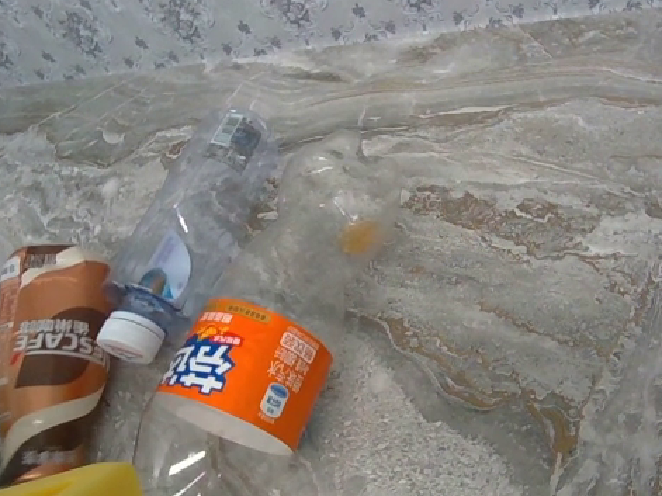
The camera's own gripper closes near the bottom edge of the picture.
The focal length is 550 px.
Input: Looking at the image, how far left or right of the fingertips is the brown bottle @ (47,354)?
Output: Left by 18.7 centimeters.
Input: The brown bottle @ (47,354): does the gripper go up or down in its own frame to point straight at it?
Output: Down.
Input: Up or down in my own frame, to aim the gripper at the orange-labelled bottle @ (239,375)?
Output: Down.
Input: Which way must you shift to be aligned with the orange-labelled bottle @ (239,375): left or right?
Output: Left.
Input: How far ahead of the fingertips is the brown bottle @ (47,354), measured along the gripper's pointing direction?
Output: 17.2 centimeters.
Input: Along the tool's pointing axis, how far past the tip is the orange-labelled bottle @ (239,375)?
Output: 12.4 centimeters.
